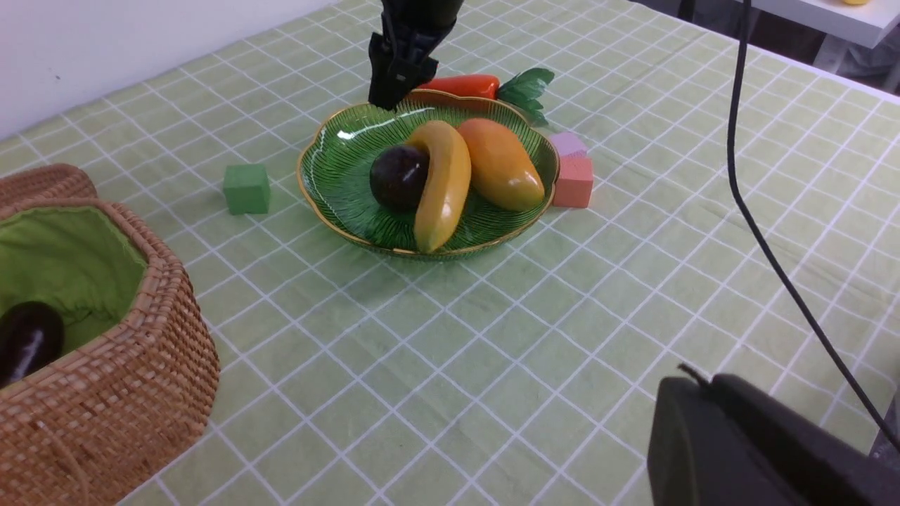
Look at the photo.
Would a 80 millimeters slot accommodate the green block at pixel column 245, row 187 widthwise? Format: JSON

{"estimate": true}

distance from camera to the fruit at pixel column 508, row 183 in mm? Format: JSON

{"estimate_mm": 548}

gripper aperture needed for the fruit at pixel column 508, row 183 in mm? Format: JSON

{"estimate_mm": 55}

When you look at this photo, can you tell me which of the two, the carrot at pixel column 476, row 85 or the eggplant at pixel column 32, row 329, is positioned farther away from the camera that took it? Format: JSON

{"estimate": "carrot"}

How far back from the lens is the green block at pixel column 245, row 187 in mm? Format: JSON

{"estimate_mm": 563}

